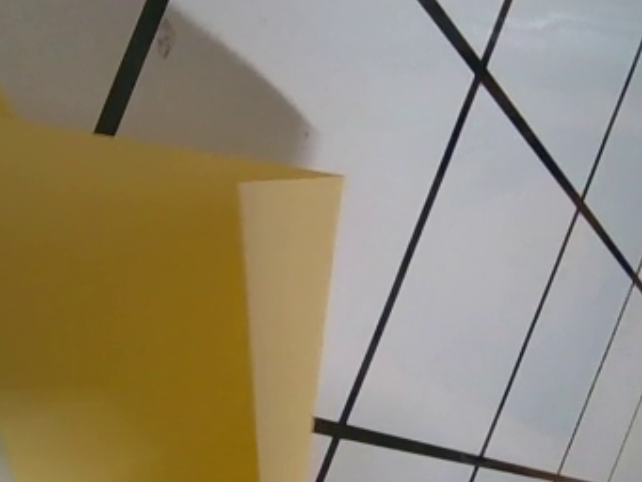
Less than 0.05 meters from the camera: is that where the narrow strip seen at <125, 313> is?
A) No B) Yes
Answer:
A)
What's the camera's distance to the spot at pixel <238, 172>?
A) 0.21 meters B) 0.12 meters C) 0.07 meters
Answer:
B)
I want to know how far the spot at pixel <601, 290> is from the camera.
A) 0.33 meters B) 1.52 meters C) 0.91 meters D) 0.55 meters
Answer:
A)
Could you check if the spot at pixel <373, 443> is closer to the camera than 0.1 meters?
A) No B) Yes
Answer:
A)
depth from camera for the spot at pixel <4, 464>
A) 0.03 meters B) 0.11 meters C) 0.06 meters
Answer:
B)
Determine whether the spot at pixel <501, 277> or the spot at pixel <100, 477> is closer to the camera.
A) the spot at pixel <501, 277> B) the spot at pixel <100, 477>
Answer:
B)
